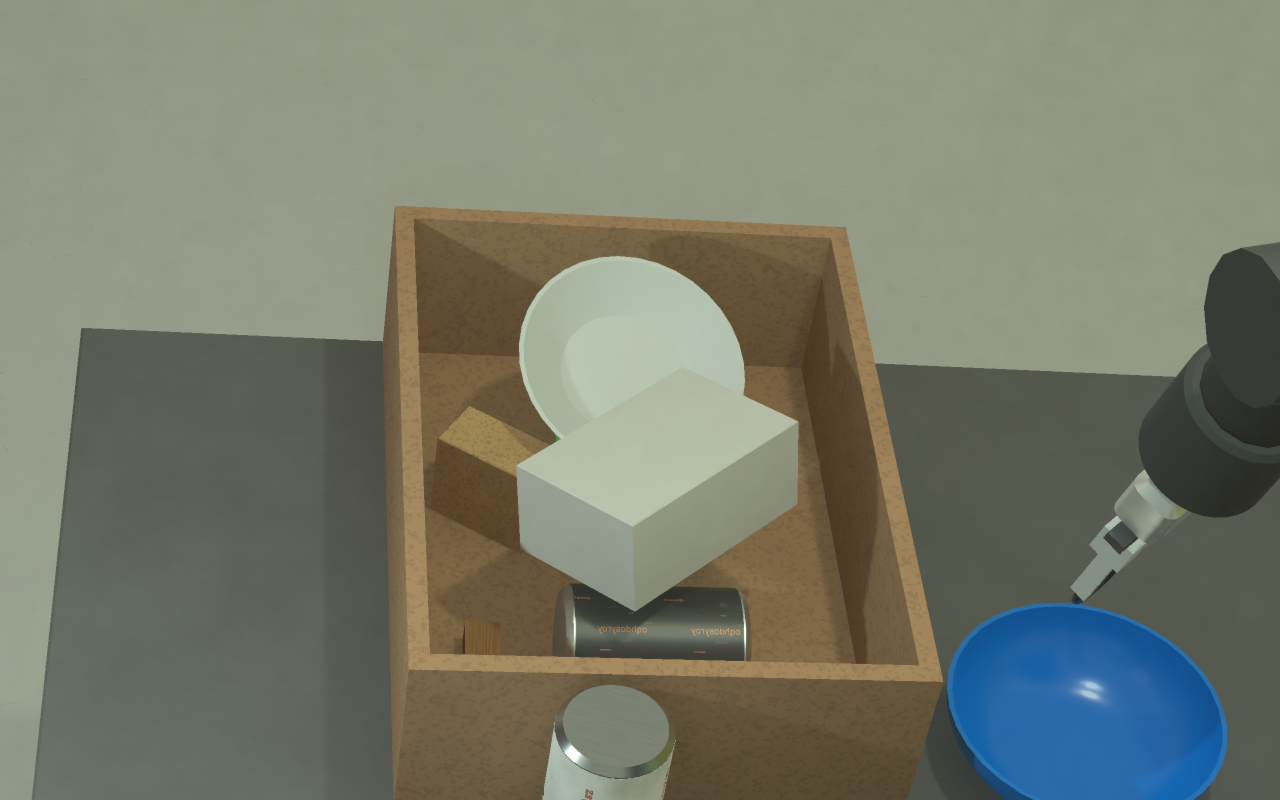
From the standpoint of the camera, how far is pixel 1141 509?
1.29 metres

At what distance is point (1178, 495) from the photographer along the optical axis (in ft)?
4.17

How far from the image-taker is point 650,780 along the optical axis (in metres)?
1.49

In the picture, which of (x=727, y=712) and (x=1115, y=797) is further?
(x=1115, y=797)

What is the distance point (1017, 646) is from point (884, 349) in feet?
3.98

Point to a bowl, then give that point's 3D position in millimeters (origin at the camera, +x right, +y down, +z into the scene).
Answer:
(1083, 708), at (274, 191, 1713)

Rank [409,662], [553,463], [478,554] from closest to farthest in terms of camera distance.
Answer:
[409,662], [553,463], [478,554]

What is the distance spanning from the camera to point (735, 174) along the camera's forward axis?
10.162ft

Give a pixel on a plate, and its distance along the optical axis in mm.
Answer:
(619, 338), 1767 mm

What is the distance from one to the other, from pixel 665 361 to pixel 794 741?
0.30 m

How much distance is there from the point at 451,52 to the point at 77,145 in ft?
1.51

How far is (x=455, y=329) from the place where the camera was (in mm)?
1865

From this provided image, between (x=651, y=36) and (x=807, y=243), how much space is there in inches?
57.98

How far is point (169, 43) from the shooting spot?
314.0 cm

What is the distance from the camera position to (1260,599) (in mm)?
1811

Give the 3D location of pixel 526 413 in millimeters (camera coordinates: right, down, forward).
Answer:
(-76, 9, 1846)

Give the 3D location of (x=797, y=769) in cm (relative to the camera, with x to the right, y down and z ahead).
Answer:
(9.1, 21.3, 160.0)

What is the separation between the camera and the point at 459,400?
6.060 ft

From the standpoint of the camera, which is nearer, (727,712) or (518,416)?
(727,712)
